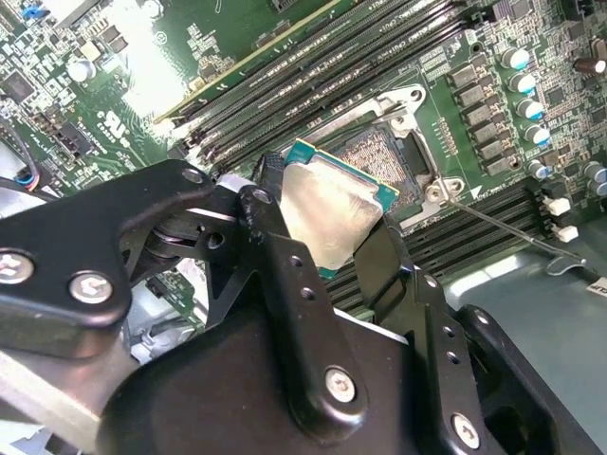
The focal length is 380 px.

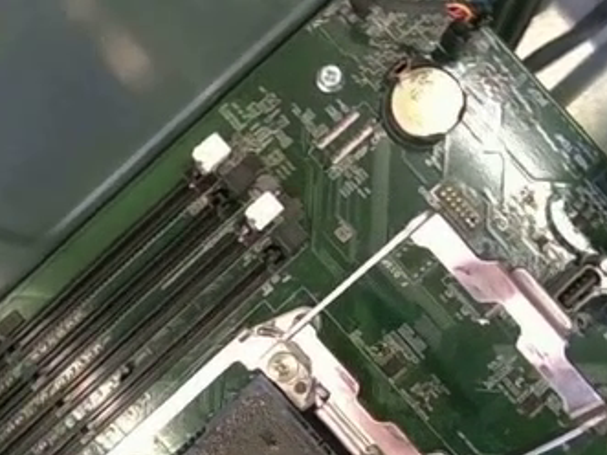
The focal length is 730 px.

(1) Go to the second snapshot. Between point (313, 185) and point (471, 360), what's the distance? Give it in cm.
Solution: About 7 cm, straight-line.
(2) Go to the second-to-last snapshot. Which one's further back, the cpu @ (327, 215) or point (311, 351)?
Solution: Farther: the cpu @ (327, 215)
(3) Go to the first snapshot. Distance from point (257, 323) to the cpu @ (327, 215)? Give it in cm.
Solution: The distance is about 8 cm.
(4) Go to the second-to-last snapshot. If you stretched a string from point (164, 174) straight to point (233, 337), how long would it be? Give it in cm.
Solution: It comes to 5 cm.
